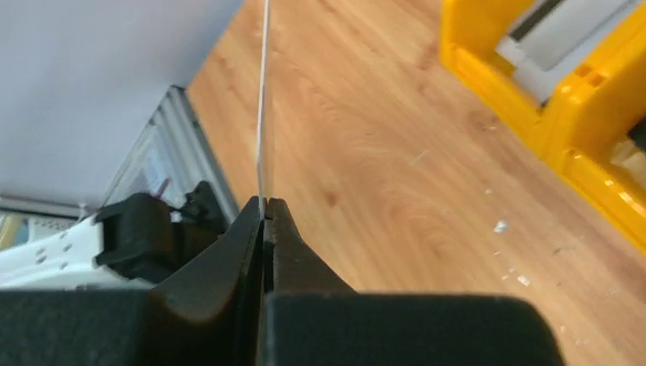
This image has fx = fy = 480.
Looking at this photo, is the yellow tray at pixel x=499, y=82 farther from the camera than the spot at pixel x=193, y=288?
a) No
b) Yes
Answer: b
Which one is farther, camera-wise: the spot at pixel x=576, y=34 or the spot at pixel x=118, y=10?
a) the spot at pixel x=576, y=34
b) the spot at pixel x=118, y=10
Answer: b
which one is more distant the spot at pixel x=521, y=48 or the spot at pixel x=243, y=45
a) the spot at pixel x=521, y=48
b) the spot at pixel x=243, y=45
Answer: b
Does the gap between the lens and the spot at pixel x=379, y=9 exceed 30 centimeters?
a) Yes
b) No
Answer: a
The spot at pixel x=632, y=129 closer than 50 centimeters to the lens?
a) No
b) Yes
Answer: b
